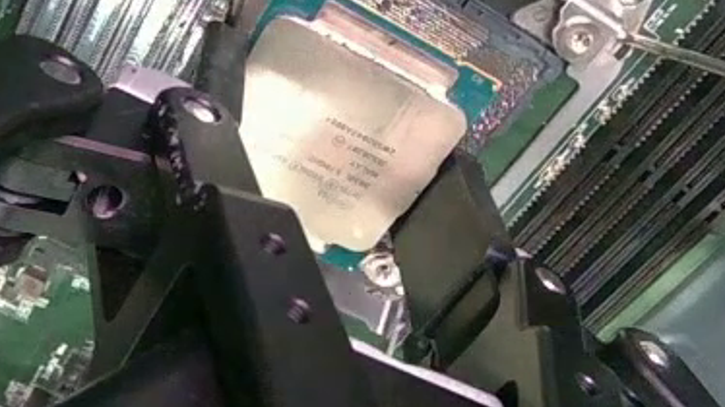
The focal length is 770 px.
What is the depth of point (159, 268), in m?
0.10
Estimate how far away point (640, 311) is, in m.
0.19
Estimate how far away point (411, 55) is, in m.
0.15
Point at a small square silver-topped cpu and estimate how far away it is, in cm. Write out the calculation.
Position in the image: (346, 140)
Opposite edges: (249, 58), (421, 187)
Apparent span = √((421 - 249)² + (187 - 58)²) = 215 px
Physical span ≈ 4.3 cm
Depth = focal length × physical span / apparent span = 770 × 4.3 / 215 = 15.4 cm
